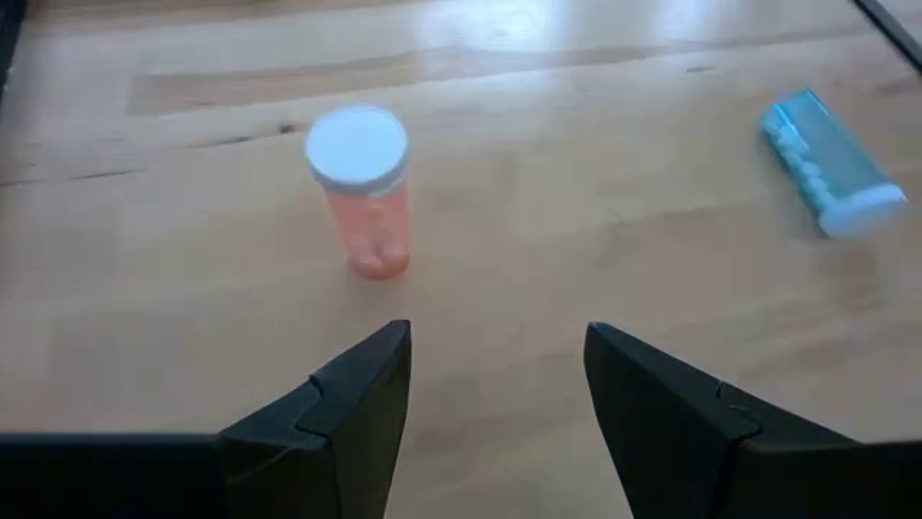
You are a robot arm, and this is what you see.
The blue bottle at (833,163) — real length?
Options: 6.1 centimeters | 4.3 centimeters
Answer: 6.1 centimeters
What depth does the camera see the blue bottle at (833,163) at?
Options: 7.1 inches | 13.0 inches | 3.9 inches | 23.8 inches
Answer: 7.1 inches
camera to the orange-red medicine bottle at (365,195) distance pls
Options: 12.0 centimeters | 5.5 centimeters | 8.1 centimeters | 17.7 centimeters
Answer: 12.0 centimeters
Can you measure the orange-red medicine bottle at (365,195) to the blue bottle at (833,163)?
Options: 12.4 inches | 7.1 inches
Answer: 7.1 inches
